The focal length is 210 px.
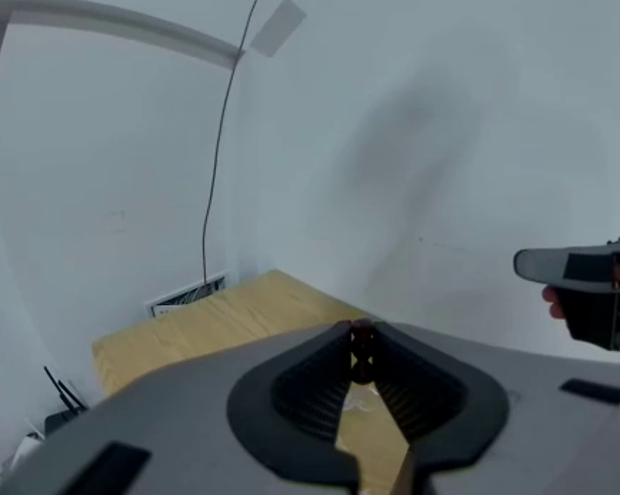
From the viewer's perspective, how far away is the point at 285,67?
1.947 ft

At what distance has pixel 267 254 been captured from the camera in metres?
0.88

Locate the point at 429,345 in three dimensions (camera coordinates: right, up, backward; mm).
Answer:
(45, -41, -74)

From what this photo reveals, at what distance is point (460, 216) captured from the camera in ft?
1.35

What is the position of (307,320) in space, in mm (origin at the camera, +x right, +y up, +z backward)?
(-10, -207, -614)

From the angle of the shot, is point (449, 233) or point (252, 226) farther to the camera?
point (252, 226)

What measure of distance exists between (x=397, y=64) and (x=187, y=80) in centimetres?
58.6

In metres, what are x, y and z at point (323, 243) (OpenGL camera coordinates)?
(0.042, 0.013, -0.685)

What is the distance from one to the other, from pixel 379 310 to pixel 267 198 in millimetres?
543

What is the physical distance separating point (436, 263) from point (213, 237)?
29.23 inches

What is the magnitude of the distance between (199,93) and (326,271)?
68.5 centimetres

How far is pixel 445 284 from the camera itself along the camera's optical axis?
480mm

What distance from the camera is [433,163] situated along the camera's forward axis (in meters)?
0.42

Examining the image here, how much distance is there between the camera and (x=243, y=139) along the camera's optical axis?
0.70 meters

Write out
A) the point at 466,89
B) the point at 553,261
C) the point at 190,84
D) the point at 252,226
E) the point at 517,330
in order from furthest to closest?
1. the point at 252,226
2. the point at 190,84
3. the point at 517,330
4. the point at 466,89
5. the point at 553,261

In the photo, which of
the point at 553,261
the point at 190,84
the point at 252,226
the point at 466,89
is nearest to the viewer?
the point at 553,261

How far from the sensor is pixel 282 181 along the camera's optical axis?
2.375 ft

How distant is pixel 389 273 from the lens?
1.874 ft

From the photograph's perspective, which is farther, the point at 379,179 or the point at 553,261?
the point at 379,179

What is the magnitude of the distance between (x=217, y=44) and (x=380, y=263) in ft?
2.64

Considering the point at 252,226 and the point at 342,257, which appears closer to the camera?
the point at 342,257

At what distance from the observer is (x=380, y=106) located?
0.45 metres

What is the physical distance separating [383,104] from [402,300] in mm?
537
